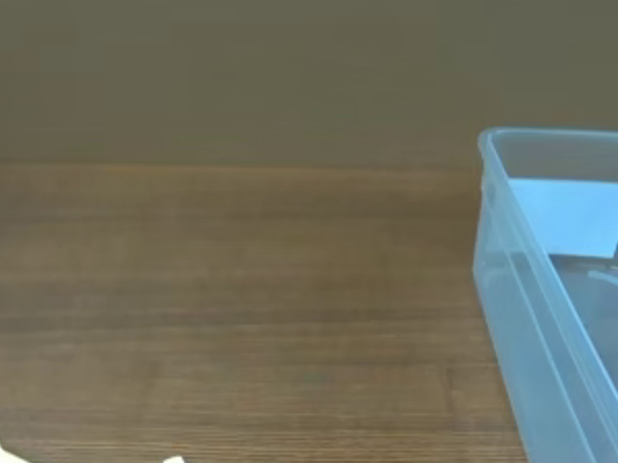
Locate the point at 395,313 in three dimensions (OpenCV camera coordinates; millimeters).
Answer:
(55, 52, 426)

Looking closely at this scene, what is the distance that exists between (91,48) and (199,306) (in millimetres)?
276

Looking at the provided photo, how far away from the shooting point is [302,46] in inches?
22.72

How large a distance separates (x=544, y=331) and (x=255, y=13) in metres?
0.386

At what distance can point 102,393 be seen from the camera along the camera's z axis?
0.353 m

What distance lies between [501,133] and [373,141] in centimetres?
19.7

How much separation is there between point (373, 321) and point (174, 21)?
312 mm

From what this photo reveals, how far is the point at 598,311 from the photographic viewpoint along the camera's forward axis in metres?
0.434

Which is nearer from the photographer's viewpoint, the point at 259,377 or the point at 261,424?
the point at 261,424

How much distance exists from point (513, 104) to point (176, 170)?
0.305 metres

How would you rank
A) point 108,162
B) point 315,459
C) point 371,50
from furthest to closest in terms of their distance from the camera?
point 108,162 → point 371,50 → point 315,459

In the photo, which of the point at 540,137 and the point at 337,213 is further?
the point at 337,213

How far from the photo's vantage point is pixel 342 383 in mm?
366

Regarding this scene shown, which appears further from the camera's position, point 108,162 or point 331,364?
point 108,162

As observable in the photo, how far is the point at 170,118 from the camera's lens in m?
0.606

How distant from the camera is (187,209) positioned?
546 mm

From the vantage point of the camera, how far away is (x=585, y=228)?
0.460 metres

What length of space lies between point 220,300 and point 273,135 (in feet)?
0.735

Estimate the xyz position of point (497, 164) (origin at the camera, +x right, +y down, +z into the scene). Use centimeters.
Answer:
(10.8, -3.8, 39.1)

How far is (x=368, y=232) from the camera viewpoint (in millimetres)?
517

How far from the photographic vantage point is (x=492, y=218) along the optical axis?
1.292 ft

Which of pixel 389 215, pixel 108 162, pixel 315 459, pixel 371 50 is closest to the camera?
pixel 315 459

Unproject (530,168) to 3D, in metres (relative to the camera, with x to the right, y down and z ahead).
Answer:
(0.144, -0.041, 0.442)
